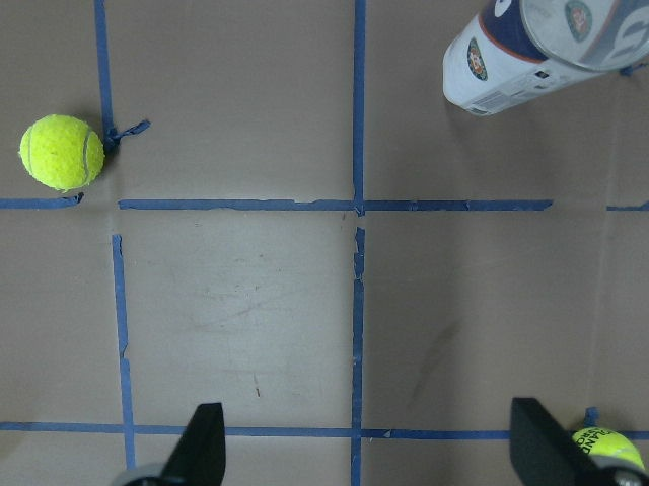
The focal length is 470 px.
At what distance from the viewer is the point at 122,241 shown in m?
0.465

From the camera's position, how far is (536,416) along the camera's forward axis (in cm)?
13.1

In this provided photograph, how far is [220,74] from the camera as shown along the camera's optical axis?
1.435ft

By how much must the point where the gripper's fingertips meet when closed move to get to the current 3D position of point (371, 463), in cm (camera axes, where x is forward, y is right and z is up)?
(33.5, 3.3, -17.6)

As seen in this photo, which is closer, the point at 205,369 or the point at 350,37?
the point at 350,37

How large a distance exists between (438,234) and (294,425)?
24.9 centimetres

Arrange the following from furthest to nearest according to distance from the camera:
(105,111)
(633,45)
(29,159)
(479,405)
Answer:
1. (479,405)
2. (105,111)
3. (29,159)
4. (633,45)

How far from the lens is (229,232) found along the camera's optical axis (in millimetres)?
461

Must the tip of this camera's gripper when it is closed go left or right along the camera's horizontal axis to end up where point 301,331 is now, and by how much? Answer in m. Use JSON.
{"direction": "left", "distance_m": 0.039}

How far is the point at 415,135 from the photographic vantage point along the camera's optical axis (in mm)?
442

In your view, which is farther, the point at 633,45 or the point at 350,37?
the point at 350,37

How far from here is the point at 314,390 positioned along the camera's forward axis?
485 millimetres

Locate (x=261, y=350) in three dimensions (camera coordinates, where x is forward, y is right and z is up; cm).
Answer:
(47.9, -6.9, -11.1)

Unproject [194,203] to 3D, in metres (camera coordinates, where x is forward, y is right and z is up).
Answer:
(0.456, -0.131, 0.038)

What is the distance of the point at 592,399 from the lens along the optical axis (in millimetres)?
477

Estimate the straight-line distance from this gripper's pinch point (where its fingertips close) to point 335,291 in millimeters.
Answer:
307

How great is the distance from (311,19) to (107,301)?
33.9cm

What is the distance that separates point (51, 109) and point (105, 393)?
0.954ft

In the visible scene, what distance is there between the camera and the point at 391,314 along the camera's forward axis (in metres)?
0.470

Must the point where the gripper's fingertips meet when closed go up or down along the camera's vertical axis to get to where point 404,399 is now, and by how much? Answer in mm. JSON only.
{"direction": "down", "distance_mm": 104}

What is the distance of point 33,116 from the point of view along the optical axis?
1.469ft

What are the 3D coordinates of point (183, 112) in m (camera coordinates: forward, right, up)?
(0.444, -0.138, 0.123)

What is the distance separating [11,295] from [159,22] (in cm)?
31.0

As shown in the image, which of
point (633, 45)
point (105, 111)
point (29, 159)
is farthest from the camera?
point (105, 111)

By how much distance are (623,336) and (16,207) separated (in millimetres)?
616

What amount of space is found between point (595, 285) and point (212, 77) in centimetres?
42.0

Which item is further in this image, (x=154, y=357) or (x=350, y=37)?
(x=154, y=357)
